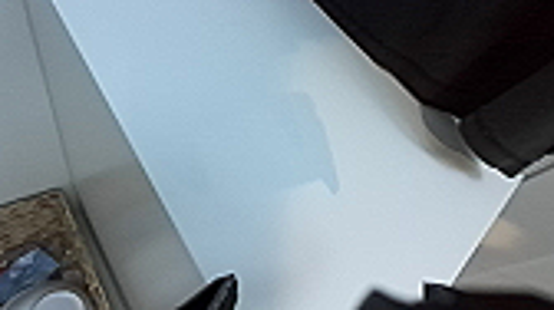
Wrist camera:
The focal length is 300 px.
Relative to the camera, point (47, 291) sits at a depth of 56.2 cm.
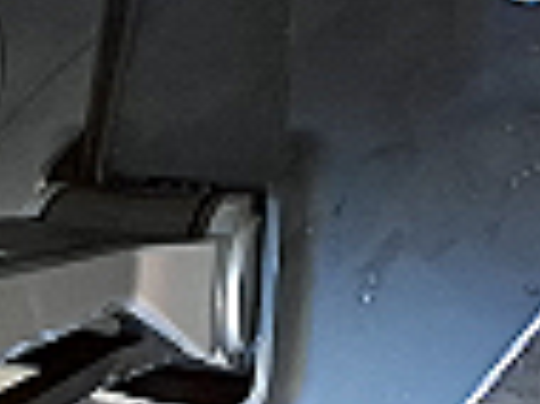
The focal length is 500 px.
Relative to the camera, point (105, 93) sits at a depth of 46.6 cm.
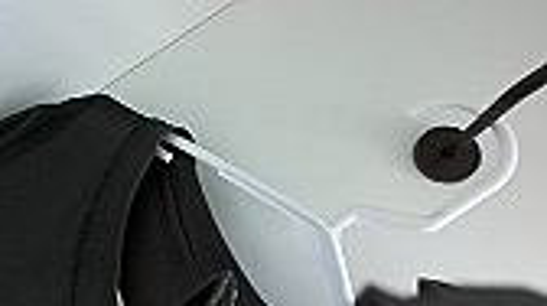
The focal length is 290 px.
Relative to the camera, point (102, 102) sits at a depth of 24.1 cm.
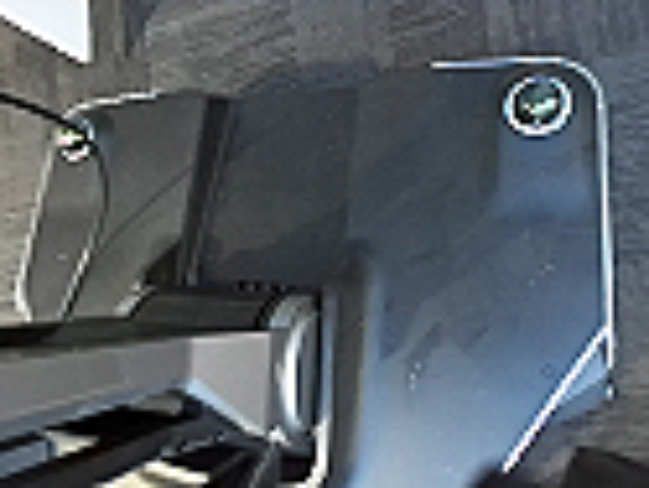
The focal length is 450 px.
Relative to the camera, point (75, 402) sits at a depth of 20.4 cm.
